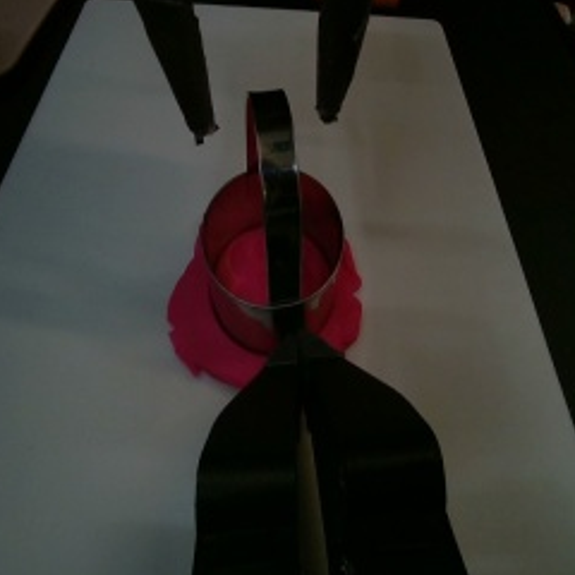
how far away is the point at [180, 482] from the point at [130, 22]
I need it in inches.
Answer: About 9.1 in
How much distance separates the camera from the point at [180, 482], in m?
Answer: About 0.134 m
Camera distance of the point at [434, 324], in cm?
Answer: About 16.5 cm
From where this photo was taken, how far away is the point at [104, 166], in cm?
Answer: About 19.7 cm
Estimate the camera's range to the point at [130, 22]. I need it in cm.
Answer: About 25.3 cm
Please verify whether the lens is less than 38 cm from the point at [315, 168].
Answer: Yep
